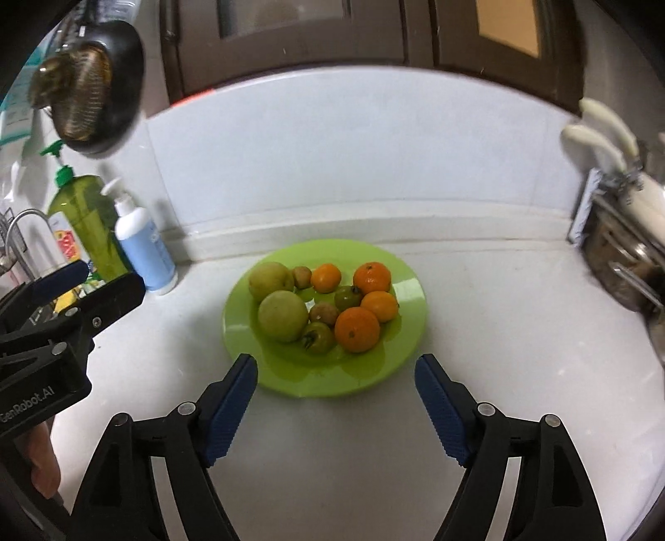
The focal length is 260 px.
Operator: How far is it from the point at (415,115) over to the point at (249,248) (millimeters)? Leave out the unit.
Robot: 302
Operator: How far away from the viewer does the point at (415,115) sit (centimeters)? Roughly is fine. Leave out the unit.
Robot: 26
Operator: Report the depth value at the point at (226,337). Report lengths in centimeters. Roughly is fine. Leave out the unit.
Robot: 24
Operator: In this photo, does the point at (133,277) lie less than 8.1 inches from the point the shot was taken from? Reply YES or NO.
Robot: YES
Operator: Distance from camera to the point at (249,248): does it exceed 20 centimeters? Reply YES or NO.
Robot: YES
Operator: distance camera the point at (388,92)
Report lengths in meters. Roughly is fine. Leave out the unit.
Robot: 0.24
